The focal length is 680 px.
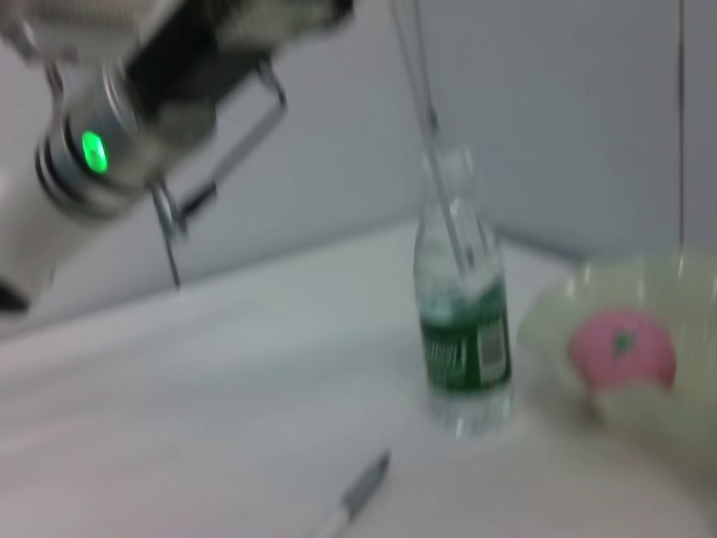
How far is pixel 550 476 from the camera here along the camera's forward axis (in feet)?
1.336

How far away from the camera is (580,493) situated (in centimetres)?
39.0

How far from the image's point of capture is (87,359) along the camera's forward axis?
2.233ft

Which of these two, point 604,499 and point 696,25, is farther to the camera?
point 696,25

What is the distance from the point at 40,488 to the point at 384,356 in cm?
27.6

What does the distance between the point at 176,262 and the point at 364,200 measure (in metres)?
0.264

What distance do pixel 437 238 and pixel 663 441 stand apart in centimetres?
18.0

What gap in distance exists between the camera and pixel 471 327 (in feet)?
1.408

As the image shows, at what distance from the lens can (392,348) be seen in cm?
59.5

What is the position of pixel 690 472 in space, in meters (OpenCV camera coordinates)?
(0.186, 0.115, 0.392)

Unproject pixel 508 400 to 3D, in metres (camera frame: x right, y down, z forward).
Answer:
(0.096, 0.088, 0.461)

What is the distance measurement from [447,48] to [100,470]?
0.609 metres

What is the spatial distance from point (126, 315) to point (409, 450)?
0.449 metres

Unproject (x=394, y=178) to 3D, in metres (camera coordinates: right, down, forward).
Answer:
(0.040, -0.128, 0.943)

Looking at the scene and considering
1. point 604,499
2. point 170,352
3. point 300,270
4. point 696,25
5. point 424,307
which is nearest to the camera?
point 604,499

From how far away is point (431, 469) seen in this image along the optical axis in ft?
1.416

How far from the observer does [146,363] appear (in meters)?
0.647

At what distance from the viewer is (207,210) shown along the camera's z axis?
0.846 m

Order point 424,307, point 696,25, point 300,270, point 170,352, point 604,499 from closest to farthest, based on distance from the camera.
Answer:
point 604,499 < point 424,307 < point 696,25 < point 170,352 < point 300,270

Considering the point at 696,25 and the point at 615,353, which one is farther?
the point at 696,25

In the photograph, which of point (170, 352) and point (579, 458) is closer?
point (579, 458)

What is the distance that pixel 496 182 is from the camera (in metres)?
0.818

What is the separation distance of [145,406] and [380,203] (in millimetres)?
475
